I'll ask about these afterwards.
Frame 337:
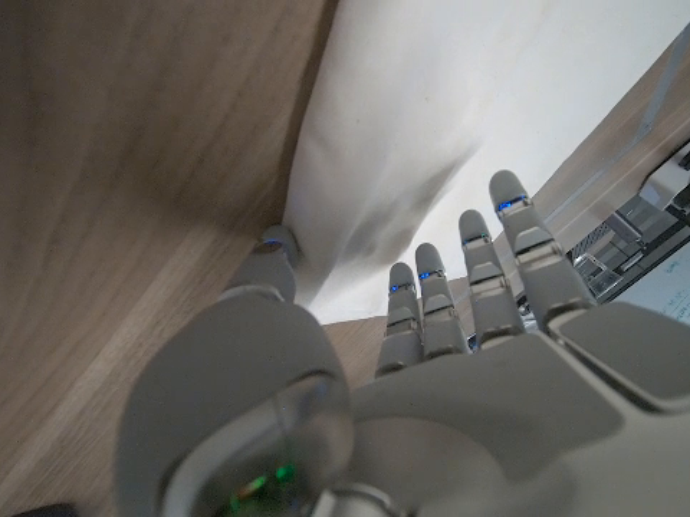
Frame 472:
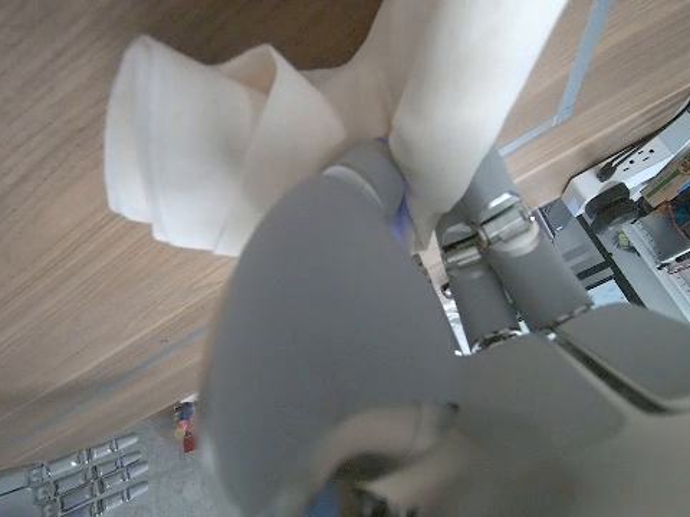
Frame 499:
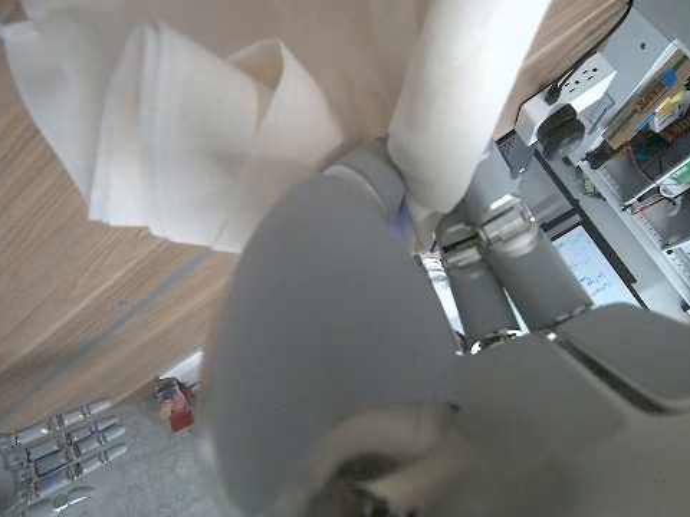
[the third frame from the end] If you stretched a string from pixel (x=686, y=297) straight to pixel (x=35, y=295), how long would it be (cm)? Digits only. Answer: 240.9
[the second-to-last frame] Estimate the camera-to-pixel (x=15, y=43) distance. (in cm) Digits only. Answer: 16.0
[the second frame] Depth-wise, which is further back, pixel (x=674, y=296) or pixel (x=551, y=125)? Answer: pixel (x=674, y=296)
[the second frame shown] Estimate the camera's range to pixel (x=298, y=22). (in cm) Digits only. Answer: 19.4
